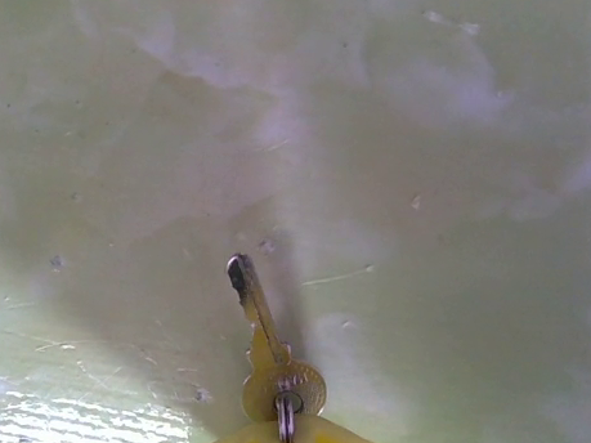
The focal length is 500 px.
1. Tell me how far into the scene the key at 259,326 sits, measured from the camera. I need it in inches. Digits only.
3.7
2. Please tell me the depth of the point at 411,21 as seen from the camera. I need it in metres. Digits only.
0.097
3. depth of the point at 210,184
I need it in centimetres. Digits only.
9.8
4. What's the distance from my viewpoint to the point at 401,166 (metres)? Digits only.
0.096
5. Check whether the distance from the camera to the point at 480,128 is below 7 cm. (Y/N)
N
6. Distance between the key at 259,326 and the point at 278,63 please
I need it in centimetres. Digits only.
5.1
